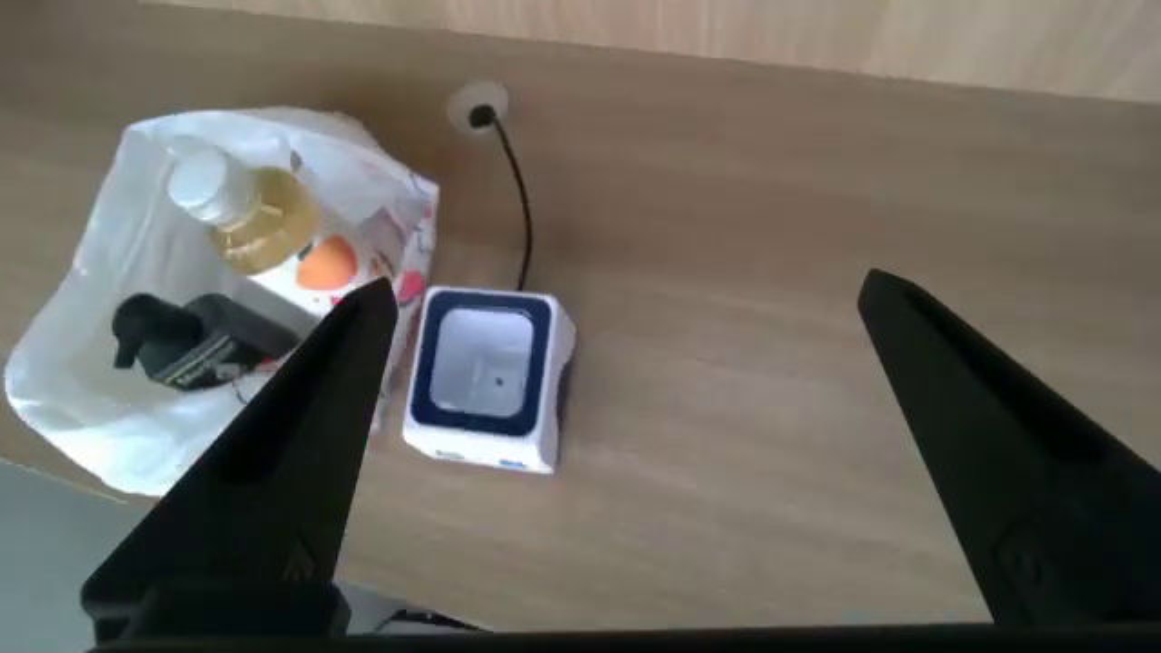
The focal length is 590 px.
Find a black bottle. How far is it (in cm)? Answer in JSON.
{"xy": [200, 343], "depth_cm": 36.6}
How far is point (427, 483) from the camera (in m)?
0.42
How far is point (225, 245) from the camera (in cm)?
33.5
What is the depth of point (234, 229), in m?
0.33
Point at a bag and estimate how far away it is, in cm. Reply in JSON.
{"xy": [131, 427], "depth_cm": 36.4}
